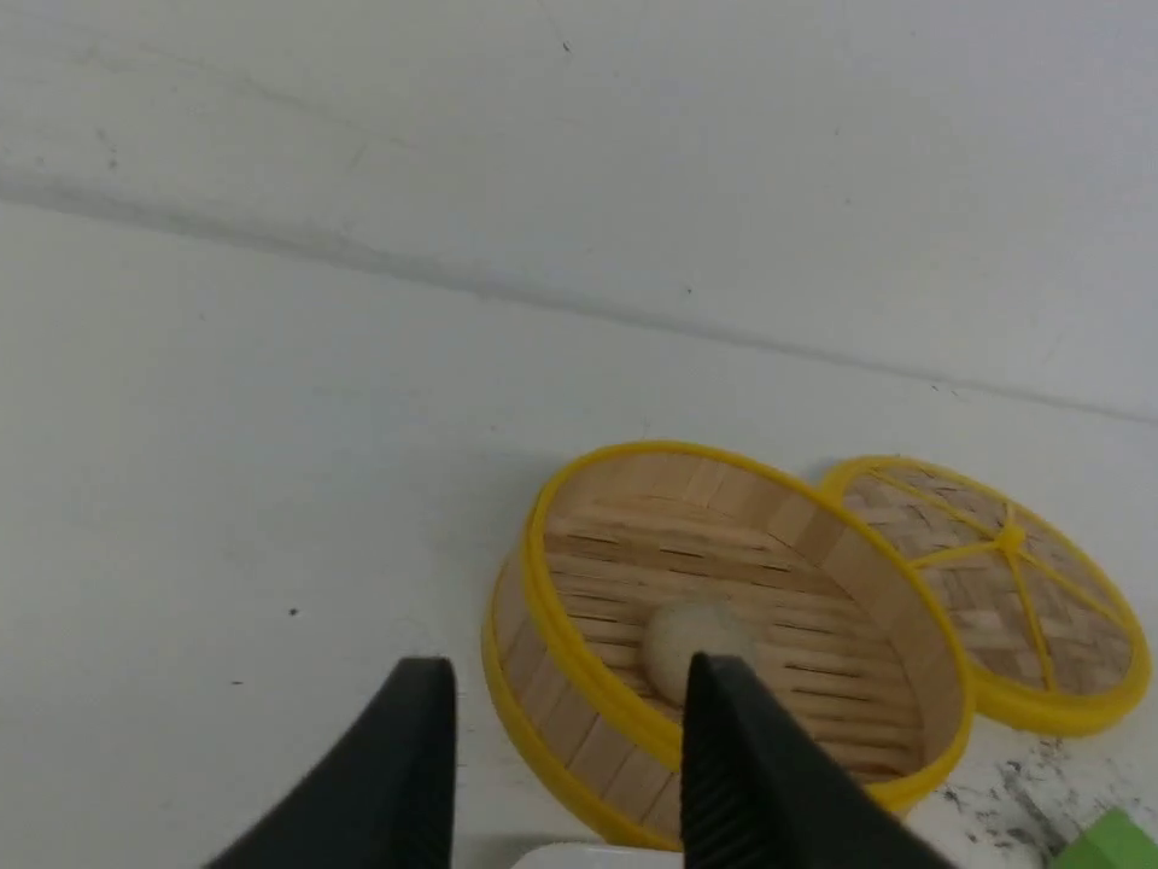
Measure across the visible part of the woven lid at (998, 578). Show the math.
True span ≈ 20.9 cm
Edges: (915, 461), (1103, 728)
Apparent span = √((1103 − 915)² + (728 − 461)²) = 327 px
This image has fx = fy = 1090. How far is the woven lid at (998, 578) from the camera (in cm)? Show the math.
Depth = focal length × true span ÷ apparent span = 1090 × 20.9 ÷ 327 = 69.7 cm
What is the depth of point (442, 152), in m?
0.736
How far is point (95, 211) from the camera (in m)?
0.715
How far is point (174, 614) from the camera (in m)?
0.473
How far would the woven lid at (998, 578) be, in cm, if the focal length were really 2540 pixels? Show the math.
Depth = focal length × true span ÷ apparent span = 2540 × 20.9 ÷ 327 = 162.3 cm
